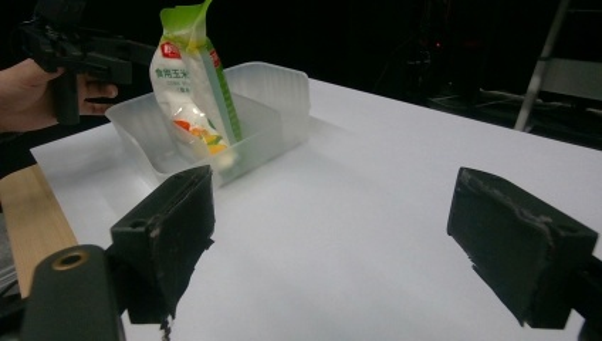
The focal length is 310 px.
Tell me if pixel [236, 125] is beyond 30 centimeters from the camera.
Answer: yes
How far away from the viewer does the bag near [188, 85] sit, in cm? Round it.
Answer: 37 centimeters.
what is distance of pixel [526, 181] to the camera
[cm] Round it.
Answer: Maybe 34 centimeters.
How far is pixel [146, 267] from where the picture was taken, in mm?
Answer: 65 millimeters from the camera.
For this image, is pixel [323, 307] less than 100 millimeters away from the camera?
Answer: no
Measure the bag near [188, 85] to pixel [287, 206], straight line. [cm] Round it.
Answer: Roughly 19 centimeters in a straight line.
